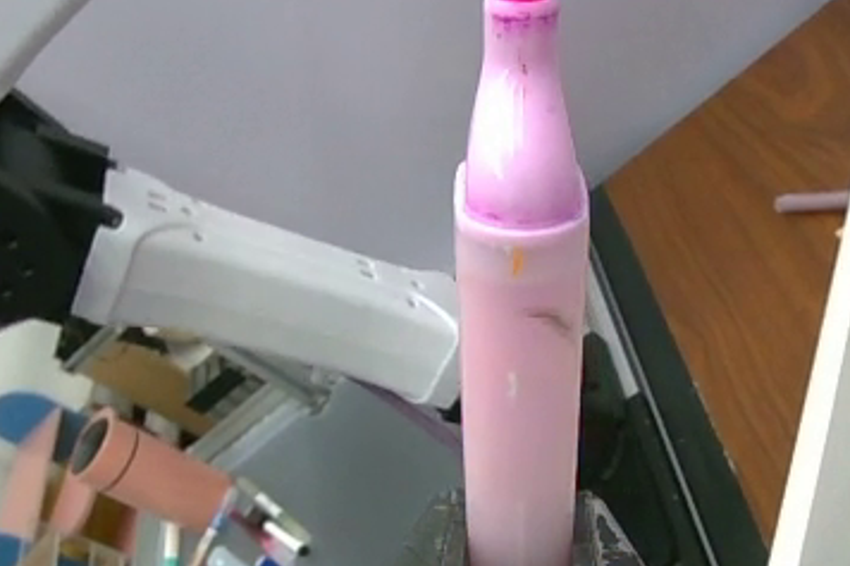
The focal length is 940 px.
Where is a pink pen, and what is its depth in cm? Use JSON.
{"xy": [521, 192], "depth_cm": 9.4}
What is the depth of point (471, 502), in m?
0.121
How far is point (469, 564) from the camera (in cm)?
12.1
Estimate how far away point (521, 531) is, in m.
0.119
